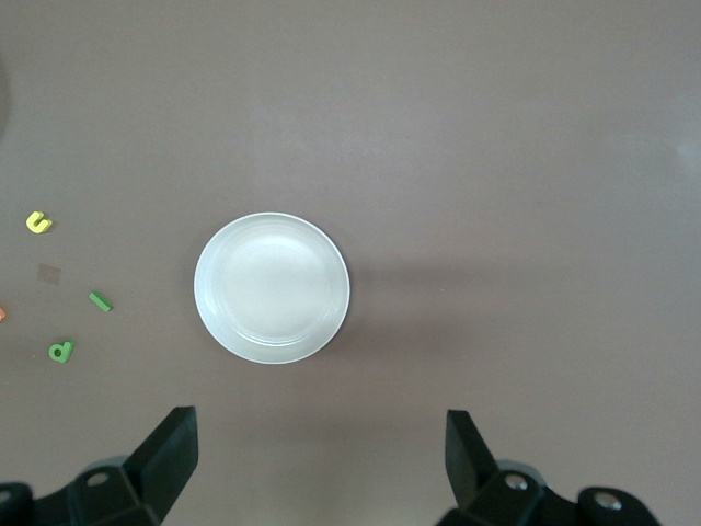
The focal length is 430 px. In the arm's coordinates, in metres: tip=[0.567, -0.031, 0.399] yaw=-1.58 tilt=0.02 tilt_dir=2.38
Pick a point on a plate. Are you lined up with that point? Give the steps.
Plate: at (271, 274)
Spot straight below the gripper: (344, 274)
Error right in the image ≈ -0.097 m
Error up in the image ≈ -0.003 m
Image right, in the arm's axes = (cos(yaw), sin(yaw)) = (cos(-1.58), sin(-1.58)) = (-0.009, -1.000)
Image up, in the arm's axes = (-sin(yaw), cos(yaw)) = (1.000, -0.009)
Move = error right × image right + error up × image up = -0.097 × (-0.009, -1.000) + (-0.003) × (1.000, -0.009) = (-0.002, 0.097) m
Goal = tip + move = (0.567, -0.031) + (-0.002, 0.097) = (0.565, 0.066) m
Length of the move = √((-0.002)² + 0.097²) = 0.097 m
Lined up (within 0.02 m)? 0.097 ≥ 0.02, so no
